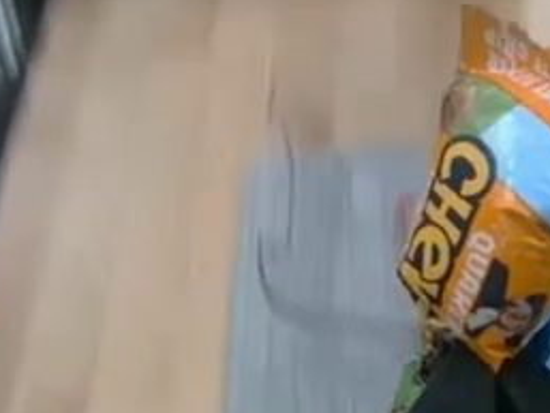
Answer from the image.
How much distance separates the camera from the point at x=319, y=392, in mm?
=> 370 millimetres
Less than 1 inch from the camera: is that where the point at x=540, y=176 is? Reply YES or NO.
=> NO
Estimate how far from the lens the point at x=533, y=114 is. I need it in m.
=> 0.088 metres
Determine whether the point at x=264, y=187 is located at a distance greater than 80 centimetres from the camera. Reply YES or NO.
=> NO
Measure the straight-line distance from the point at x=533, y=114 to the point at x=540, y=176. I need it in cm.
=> 1.0 centimetres
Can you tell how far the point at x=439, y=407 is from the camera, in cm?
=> 7.5 centimetres
